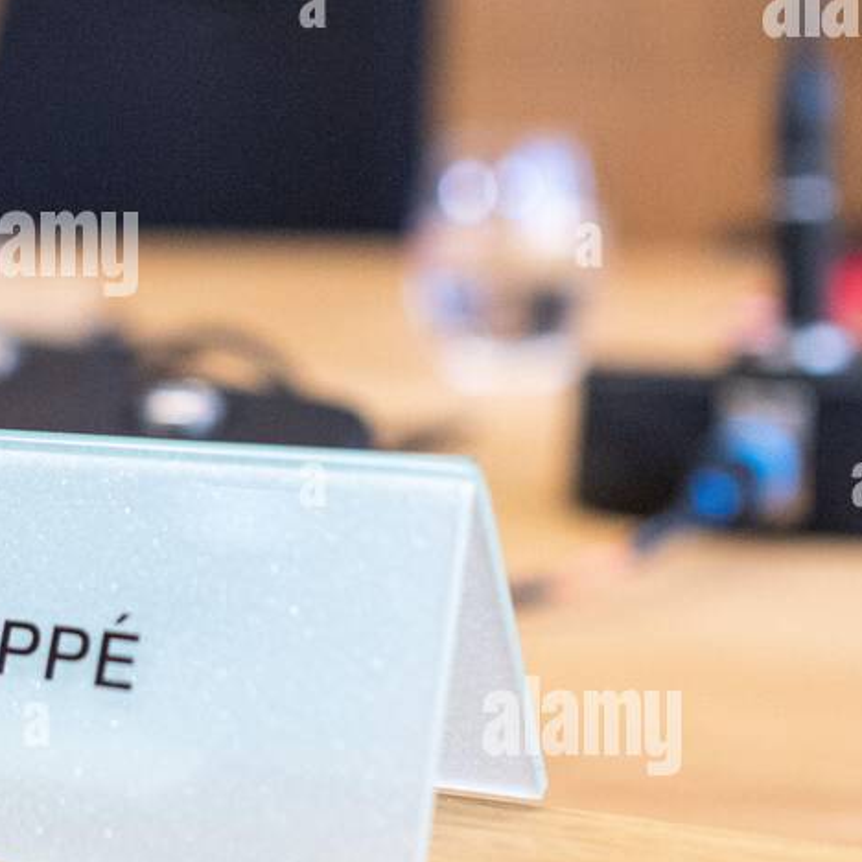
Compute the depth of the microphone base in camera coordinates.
approx. 40.2 inches
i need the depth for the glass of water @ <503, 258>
approx. 54.1 inches
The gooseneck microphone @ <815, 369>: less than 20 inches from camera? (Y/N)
N
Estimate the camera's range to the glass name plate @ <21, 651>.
approx. 26.5 inches
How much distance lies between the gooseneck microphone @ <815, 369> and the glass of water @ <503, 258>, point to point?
approx. 13.3 inches
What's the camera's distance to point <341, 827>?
approx. 25.2 inches
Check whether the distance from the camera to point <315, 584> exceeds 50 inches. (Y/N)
N
